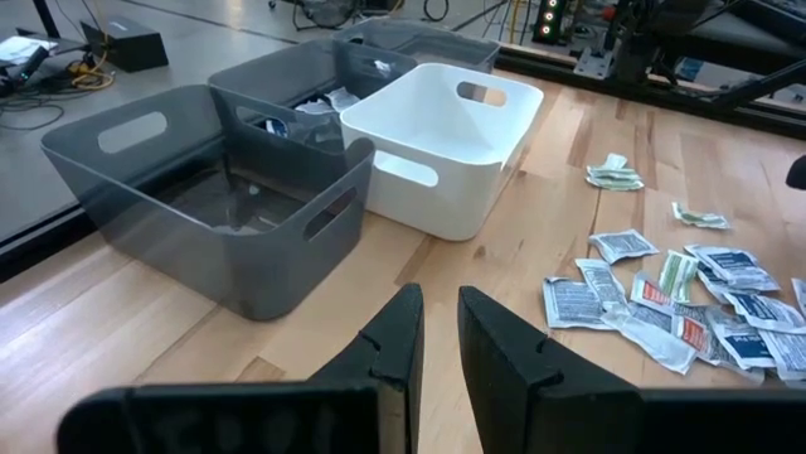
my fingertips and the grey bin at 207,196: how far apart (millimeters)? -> 340 millimeters
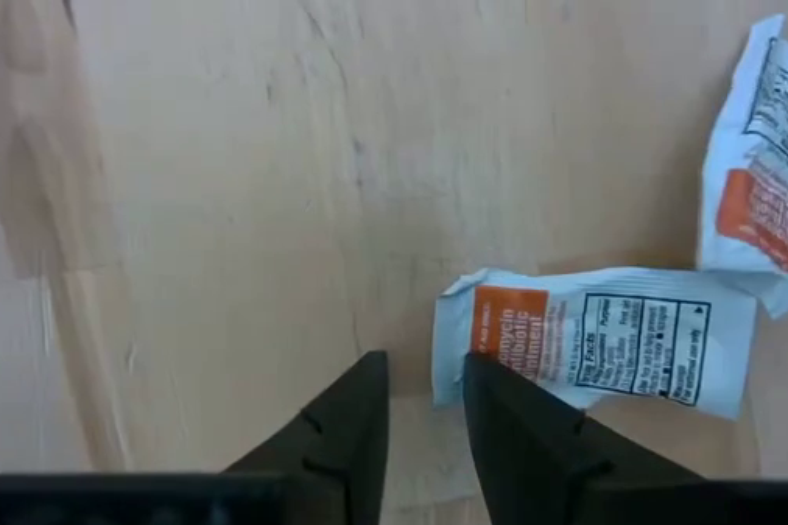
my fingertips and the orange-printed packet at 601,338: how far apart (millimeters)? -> 37 millimeters
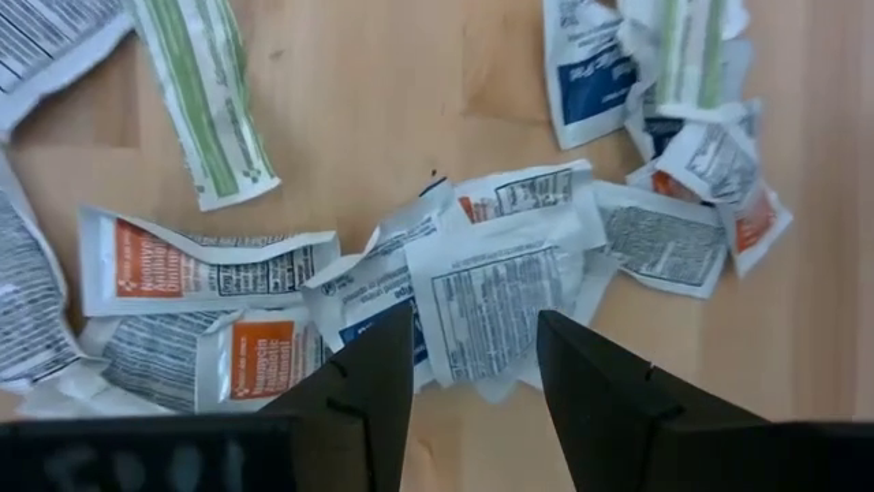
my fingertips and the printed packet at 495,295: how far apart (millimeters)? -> 16 millimeters
